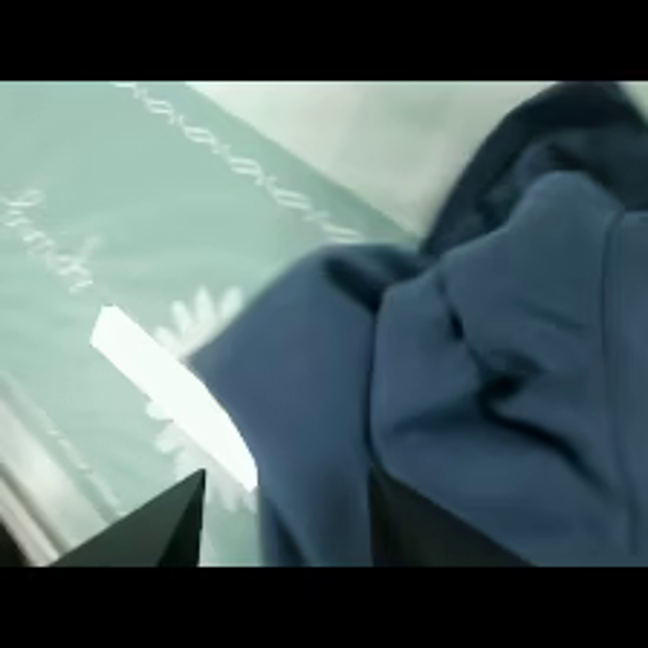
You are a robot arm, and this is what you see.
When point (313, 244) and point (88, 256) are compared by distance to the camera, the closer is point (313, 244).
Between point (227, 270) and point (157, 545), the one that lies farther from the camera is point (227, 270).
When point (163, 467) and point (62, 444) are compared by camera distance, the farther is point (62, 444).
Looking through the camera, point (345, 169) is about 30.6 centimeters away.
